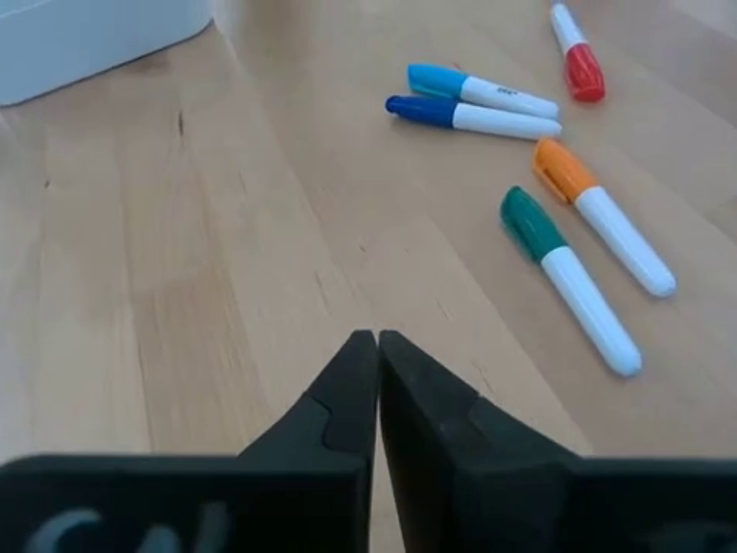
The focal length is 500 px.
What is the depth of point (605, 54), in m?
0.27
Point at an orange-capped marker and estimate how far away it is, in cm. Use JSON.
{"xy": [561, 171], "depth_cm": 21.7}
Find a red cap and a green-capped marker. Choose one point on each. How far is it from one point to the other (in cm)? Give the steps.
Red cap: at (585, 77), depth ≈ 25.0 cm
Green-capped marker: at (527, 223), depth ≈ 20.3 cm
Difference in the image plane ≈ 9.3 cm
Depth difference = 25.0 − 20.3 = 4.7 cm
Distance = √(difference in the image plane² + depth difference²) = √(9.3² + 4.7²) = 10.4 cm
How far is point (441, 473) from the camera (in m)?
0.06
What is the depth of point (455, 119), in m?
0.25
